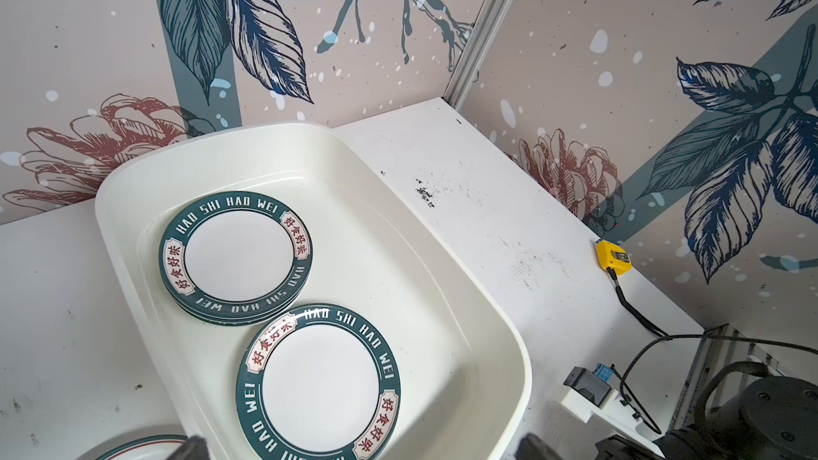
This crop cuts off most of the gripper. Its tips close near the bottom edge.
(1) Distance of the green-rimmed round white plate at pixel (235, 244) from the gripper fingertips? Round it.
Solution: ~38 cm
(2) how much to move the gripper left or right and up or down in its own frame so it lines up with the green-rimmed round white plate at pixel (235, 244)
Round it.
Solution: 16 cm left, 8 cm down
